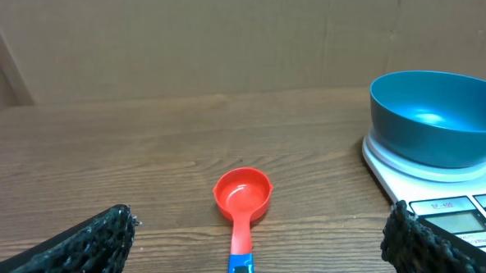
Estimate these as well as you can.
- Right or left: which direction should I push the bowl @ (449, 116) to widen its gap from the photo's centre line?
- right
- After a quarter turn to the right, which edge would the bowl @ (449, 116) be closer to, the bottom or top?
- bottom
